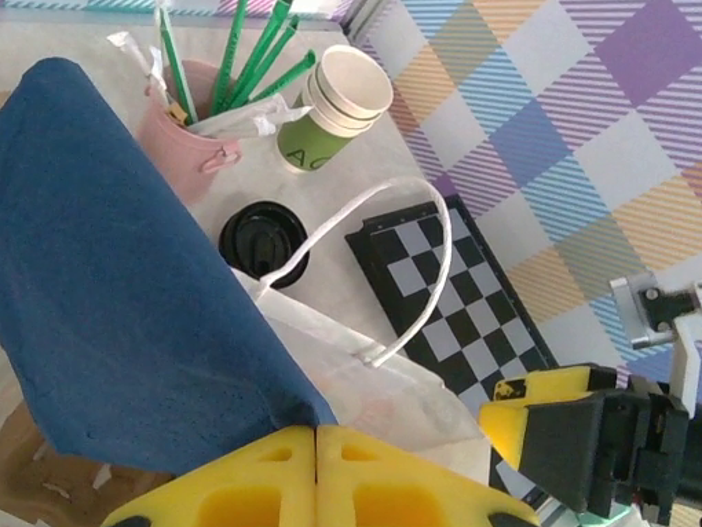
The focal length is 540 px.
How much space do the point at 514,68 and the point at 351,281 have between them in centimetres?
37.1

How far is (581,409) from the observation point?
28.4cm

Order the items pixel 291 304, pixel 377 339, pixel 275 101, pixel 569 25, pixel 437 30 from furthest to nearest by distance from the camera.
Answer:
pixel 437 30 > pixel 569 25 > pixel 377 339 > pixel 275 101 > pixel 291 304

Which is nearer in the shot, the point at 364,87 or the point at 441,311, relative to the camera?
the point at 364,87

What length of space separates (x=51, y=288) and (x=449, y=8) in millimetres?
782

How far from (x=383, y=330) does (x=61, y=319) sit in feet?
1.68

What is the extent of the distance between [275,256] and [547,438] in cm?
33.6

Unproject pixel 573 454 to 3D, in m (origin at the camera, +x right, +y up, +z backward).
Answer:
(0.113, -0.098, -0.285)

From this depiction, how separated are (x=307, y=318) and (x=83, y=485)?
0.25 meters

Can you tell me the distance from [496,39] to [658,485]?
622 mm

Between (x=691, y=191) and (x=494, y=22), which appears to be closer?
(x=691, y=191)

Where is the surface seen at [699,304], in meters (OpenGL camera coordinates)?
(0.179, -0.021, -0.290)

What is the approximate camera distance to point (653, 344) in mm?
310

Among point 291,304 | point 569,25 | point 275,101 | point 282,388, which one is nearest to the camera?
point 282,388

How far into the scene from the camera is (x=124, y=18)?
629 mm

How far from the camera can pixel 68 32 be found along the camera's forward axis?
0.57 m

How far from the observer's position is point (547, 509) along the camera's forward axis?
640 millimetres

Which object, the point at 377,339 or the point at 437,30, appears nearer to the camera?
the point at 377,339

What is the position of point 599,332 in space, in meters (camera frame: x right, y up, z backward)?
(0.324, -0.090, -0.731)

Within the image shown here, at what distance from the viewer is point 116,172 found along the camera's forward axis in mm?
111

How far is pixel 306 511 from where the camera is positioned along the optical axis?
0.211 ft

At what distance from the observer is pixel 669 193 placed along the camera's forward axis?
0.64 meters

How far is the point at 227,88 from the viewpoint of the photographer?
516 mm
